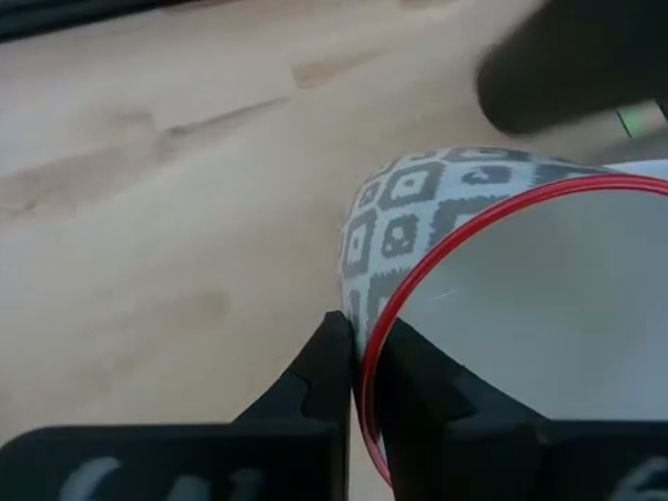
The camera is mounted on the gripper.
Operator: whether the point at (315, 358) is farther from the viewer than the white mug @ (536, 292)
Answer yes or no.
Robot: no
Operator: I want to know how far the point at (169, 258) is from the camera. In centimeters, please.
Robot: about 21.8 cm
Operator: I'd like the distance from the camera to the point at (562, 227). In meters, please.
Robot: about 0.113 m
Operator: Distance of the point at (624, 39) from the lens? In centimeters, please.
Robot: about 16.8 cm
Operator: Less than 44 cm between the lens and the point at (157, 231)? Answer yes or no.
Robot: yes
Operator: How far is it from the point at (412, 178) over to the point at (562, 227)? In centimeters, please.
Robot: about 3.9 cm
